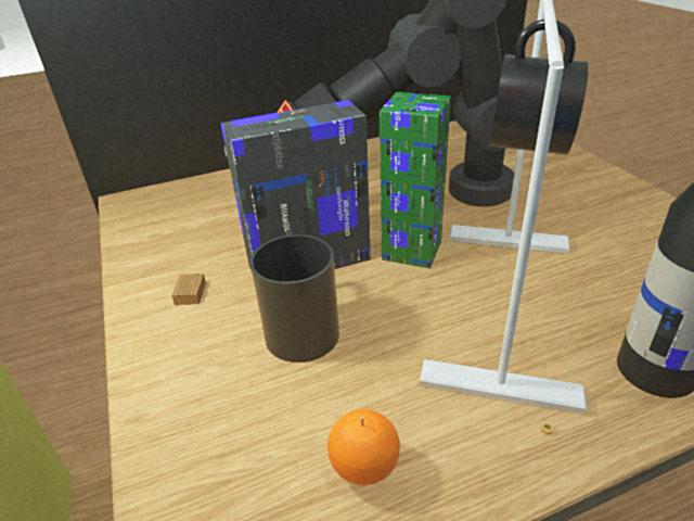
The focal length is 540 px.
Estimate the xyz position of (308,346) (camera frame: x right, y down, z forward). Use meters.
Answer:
(-0.042, 0.093, 0.580)

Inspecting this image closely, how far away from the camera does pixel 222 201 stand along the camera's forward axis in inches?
35.31

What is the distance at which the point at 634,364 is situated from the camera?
534 millimetres

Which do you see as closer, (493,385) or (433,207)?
(493,385)

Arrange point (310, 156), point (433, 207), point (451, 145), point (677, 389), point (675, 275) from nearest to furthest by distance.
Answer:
point (675, 275), point (677, 389), point (310, 156), point (433, 207), point (451, 145)

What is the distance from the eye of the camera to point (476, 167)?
2.711 ft

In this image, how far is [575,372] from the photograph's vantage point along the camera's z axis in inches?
22.10

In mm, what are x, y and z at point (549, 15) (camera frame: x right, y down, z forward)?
(174, -210, 460)

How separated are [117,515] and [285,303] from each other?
0.773ft

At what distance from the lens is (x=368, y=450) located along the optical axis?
0.438 metres

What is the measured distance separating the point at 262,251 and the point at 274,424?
18.2 centimetres

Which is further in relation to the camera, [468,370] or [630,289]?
[630,289]

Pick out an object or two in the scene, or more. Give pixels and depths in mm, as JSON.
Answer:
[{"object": "mug", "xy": [299, 304], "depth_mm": 543}, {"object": "block", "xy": [189, 289], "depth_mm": 682}, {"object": "box", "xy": [303, 178], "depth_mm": 634}]

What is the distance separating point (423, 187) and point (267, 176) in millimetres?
188

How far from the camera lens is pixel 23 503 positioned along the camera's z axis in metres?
0.973

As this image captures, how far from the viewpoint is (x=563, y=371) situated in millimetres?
563

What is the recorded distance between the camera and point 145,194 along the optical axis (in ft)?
3.048

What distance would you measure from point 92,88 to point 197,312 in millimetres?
429
